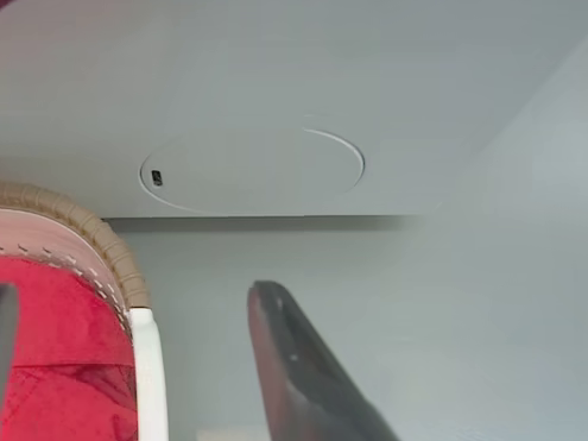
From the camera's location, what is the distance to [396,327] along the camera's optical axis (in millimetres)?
360

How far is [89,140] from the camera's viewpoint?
260mm

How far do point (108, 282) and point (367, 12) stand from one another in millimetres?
135

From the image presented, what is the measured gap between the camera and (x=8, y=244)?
0.24 m

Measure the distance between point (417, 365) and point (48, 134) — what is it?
23.8 centimetres

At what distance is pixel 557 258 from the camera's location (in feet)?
1.25

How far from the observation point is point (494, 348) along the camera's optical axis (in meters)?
0.36

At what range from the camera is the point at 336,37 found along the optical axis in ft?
0.73

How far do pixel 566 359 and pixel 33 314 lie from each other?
0.29 metres

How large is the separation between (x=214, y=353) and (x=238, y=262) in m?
0.06

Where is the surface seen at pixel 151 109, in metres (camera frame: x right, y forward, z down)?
(-0.060, 0.245, -0.047)

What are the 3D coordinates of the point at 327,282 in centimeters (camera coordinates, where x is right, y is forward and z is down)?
(1.9, 36.9, 3.8)

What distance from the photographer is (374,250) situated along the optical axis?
378 millimetres

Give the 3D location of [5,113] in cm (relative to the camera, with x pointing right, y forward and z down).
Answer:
(-12.2, 23.6, -4.7)

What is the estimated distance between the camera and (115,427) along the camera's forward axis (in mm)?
219

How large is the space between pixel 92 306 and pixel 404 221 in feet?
0.70

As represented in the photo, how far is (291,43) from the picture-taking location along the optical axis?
0.22 meters

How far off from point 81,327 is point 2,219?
5.7 centimetres
